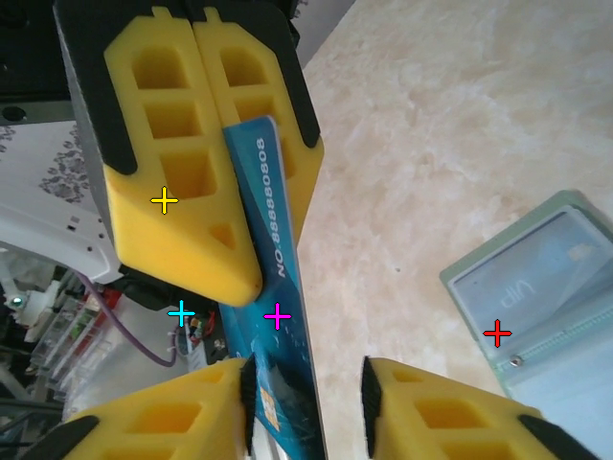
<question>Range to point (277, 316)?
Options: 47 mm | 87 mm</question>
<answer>87 mm</answer>
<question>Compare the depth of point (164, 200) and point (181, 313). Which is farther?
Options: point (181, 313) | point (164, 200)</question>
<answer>point (181, 313)</answer>
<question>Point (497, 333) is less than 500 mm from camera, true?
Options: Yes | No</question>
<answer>Yes</answer>
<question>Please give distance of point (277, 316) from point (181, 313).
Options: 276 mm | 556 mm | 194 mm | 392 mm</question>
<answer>556 mm</answer>
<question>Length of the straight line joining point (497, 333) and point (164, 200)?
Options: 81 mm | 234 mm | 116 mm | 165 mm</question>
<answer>234 mm</answer>
